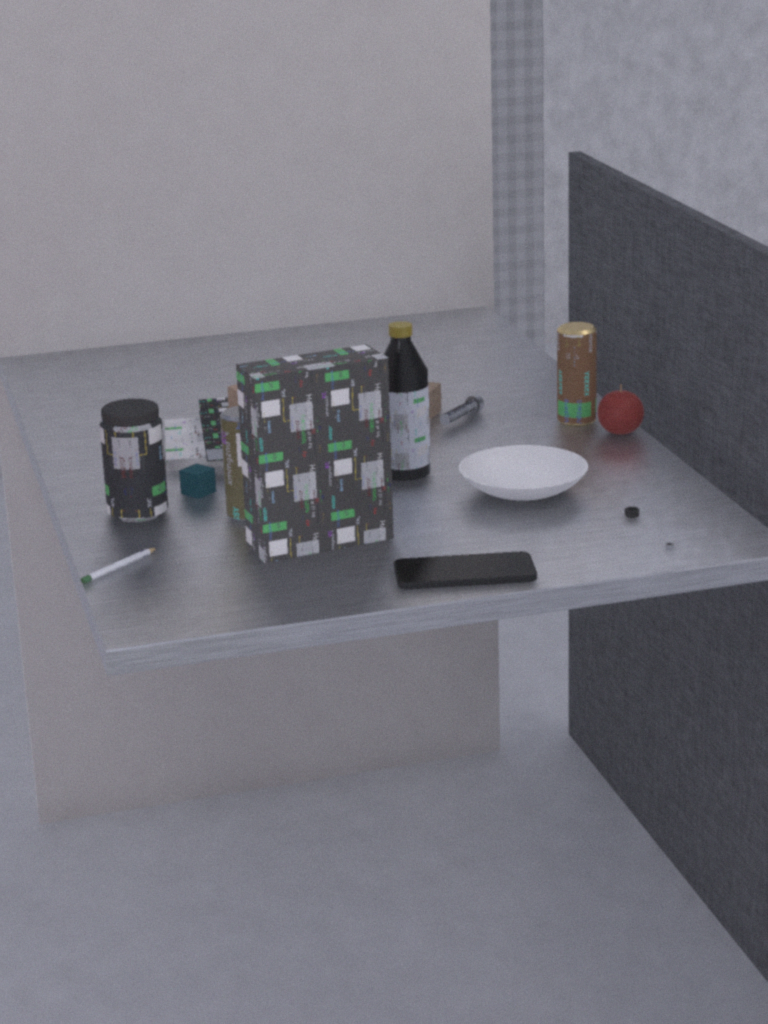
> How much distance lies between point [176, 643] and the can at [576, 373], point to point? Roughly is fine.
82 cm
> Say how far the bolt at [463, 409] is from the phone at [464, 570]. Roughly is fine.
55 cm
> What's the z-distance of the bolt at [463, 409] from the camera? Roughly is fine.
283 cm
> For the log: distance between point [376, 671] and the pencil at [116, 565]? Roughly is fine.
124 cm
